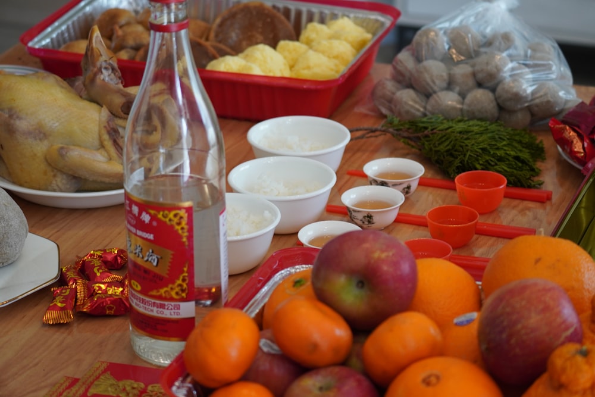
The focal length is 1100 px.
depth to the red chopstick at [480, 225]	1.20 meters
depth to the orange at [399, 345]	0.78 meters
depth to the spot at [482, 163]	1.30 meters
depth to the red apple at [365, 276]	0.81 meters
depth to the green leaf sprig	1.32 meters
depth to the white bowl of rice at [287, 187]	1.22 meters
farther one between the spot at [109, 113] and the spot at [130, 150]	the spot at [109, 113]
the red apple at [365, 276] to the white bowl of rice at [287, 187] dist	0.43 meters
